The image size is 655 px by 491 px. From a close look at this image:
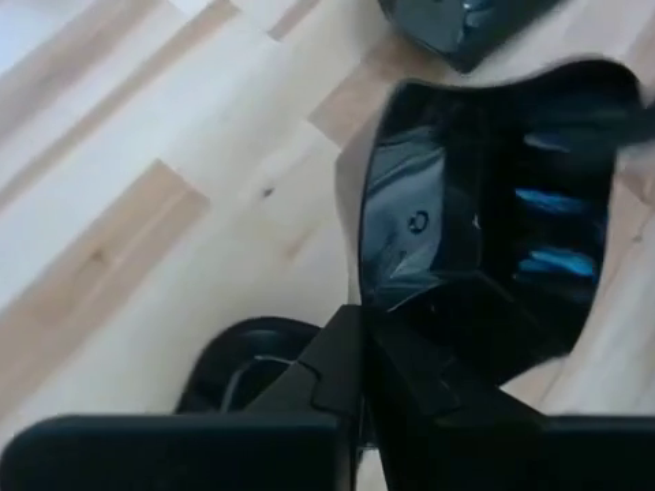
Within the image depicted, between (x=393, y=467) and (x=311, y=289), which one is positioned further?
(x=311, y=289)

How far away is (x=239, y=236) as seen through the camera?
0.238 meters

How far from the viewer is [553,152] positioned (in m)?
0.131

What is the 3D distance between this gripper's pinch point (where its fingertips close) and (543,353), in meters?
0.063

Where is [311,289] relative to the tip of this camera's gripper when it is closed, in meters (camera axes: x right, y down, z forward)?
(-0.017, 0.004, 0.132)

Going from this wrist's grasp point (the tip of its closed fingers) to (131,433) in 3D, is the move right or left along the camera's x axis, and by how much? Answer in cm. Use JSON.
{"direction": "left", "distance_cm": 2.4}

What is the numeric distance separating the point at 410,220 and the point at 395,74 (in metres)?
0.181

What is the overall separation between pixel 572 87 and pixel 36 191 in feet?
0.778

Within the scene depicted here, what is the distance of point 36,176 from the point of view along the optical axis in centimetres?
22.2

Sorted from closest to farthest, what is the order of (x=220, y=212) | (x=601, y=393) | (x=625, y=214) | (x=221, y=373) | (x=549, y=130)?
1. (x=549, y=130)
2. (x=221, y=373)
3. (x=220, y=212)
4. (x=601, y=393)
5. (x=625, y=214)

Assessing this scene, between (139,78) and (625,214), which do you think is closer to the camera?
(139,78)

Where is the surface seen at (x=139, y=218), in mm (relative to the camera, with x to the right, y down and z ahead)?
(-98, -14, 229)

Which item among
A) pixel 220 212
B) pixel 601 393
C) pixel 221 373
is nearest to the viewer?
pixel 221 373

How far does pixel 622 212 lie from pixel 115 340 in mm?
318

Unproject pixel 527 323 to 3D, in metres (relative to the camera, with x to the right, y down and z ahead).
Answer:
(0.061, 0.024, 0.135)

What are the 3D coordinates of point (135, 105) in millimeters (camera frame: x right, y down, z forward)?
(-105, -76, 240)

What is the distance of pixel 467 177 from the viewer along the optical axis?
0.132 meters

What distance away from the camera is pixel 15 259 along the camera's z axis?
213 millimetres

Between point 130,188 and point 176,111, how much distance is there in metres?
0.051

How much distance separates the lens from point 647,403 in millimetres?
271

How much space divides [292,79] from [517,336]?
19.6 cm

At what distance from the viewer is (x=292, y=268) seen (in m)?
0.241

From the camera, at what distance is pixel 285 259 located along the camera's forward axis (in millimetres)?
241

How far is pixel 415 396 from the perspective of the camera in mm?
65

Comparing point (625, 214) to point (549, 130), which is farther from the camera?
point (625, 214)

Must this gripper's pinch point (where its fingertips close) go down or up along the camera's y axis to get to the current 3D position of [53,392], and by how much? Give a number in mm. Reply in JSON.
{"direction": "down", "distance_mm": 50}

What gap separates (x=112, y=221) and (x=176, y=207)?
33 mm
